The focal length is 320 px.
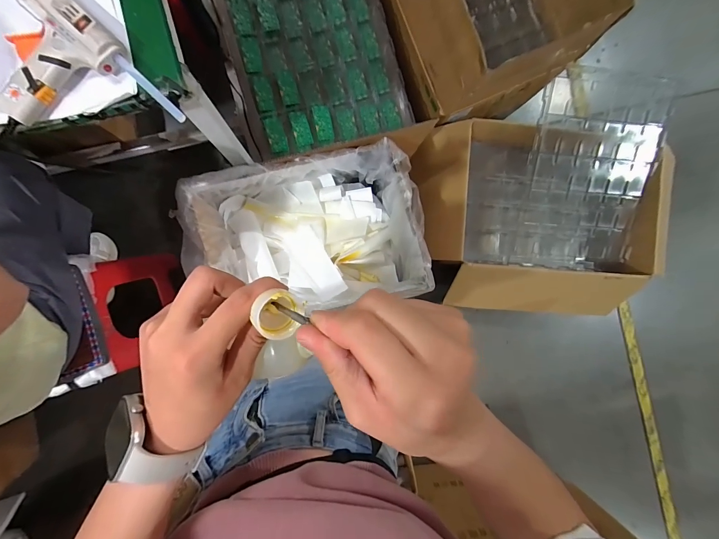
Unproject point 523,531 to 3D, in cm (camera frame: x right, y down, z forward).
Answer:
(13.0, 20.8, 25.1)

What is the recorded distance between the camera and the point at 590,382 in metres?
1.347

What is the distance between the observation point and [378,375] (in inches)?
5.57

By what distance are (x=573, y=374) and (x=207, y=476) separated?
1.520 meters

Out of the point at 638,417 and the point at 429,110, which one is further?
the point at 638,417

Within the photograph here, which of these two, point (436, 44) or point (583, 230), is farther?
point (583, 230)

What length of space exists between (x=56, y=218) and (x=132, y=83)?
1.644 feet

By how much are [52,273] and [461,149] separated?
43.97 inches

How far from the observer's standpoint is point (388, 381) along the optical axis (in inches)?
5.51

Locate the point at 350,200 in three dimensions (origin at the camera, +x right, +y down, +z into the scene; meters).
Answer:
(-0.028, -0.206, 0.950)

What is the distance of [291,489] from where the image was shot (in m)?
0.266

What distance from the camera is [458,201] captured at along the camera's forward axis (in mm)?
1054

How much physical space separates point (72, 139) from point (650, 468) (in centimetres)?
251.7

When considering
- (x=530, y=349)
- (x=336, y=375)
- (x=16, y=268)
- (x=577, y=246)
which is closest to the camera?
(x=336, y=375)

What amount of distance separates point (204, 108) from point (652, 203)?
1425 mm

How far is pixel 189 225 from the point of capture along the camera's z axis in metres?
0.738

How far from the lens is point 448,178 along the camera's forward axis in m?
1.069

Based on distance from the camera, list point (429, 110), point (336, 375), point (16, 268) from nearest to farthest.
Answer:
point (336, 375) < point (16, 268) < point (429, 110)

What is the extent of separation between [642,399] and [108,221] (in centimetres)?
226.0

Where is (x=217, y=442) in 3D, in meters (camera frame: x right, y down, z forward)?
(-0.160, 0.196, 0.359)

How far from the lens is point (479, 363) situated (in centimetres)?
143.5

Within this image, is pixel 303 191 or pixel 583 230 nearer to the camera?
pixel 303 191

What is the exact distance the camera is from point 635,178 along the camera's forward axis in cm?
109.8
